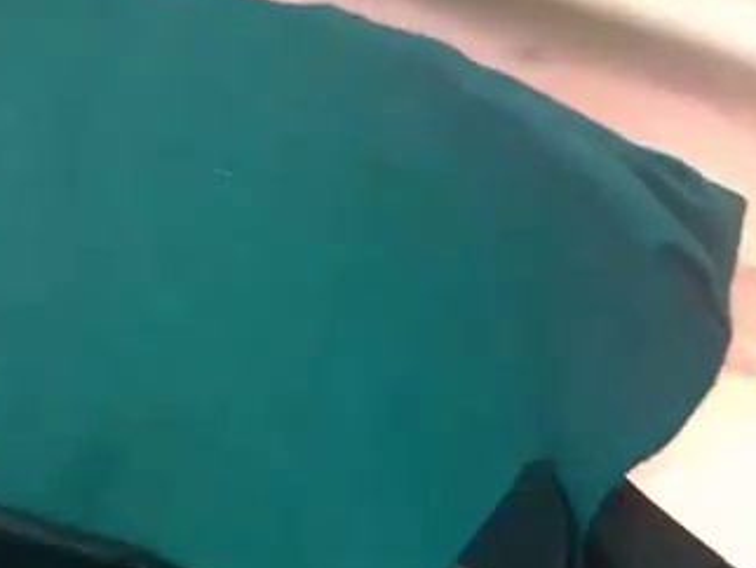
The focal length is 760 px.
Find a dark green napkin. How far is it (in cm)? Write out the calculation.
Location: (210, 275)
Edge pixels: (105, 533), (289, 8)
Apparent span = sqrt((289 - 105)^2 + (533 - 8)^2) = 556 px
Actual span ≈ 11.8 cm
Distance = focal length * actual span / apparent span = 760 * 11.8 / 556 = 16.1 cm
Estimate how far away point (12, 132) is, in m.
0.153
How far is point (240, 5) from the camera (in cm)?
15.0
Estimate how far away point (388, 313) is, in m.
0.151
